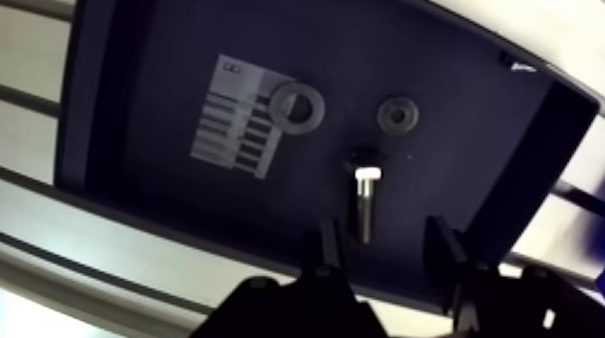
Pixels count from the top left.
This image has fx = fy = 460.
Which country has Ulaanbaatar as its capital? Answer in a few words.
Mongolia
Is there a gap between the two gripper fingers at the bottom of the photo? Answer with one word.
Yes
What's the range from the camera to the surface at 197,203 (cm)? Write numbers in words.
twenty-two centimetres
For this image, determine the depth of the spot @ 401,116. Give it in cm. Write numbers in words.
twenty centimetres
I'd like the distance from the camera to the flat washer @ 297,105. Give it in cm. Write numbers in words.
nineteen centimetres
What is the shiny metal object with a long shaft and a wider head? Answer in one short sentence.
It is a bolt.
Can you tell how far the white label @ 236,129 is from the camera (cm)? Write numbers in words.
twenty centimetres
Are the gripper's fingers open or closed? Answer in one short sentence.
The gripper's fingers are open.
